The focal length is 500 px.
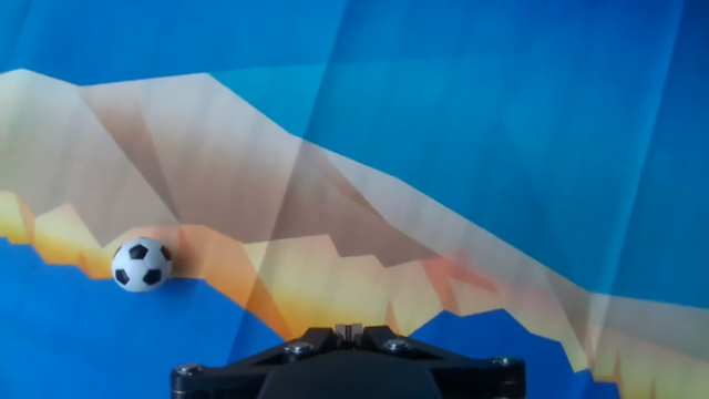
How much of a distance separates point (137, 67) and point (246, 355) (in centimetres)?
21.3

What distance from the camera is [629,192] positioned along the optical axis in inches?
13.40

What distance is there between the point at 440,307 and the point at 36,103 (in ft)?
1.03

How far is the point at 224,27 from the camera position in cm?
35.3

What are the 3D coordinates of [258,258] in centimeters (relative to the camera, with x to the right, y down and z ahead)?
(-6.8, 4.4, 34.3)

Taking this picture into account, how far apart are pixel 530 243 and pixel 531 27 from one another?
0.15 m

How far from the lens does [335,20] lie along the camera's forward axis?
0.35m

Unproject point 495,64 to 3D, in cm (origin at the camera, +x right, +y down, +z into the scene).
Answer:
(9.6, -9.0, 34.8)

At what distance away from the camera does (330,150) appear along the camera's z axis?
0.35 metres

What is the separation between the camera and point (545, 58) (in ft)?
1.14

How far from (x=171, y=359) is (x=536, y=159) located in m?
0.28

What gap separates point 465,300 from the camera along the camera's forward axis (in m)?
0.34

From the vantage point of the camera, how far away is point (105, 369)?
0.34 meters

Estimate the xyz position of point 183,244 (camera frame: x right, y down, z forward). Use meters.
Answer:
(-0.120, 0.034, 0.344)

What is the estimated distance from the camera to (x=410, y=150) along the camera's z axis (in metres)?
0.35

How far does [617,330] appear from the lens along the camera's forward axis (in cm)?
33.4

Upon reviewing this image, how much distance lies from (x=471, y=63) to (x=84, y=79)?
0.887 ft

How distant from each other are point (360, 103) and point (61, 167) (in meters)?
0.21
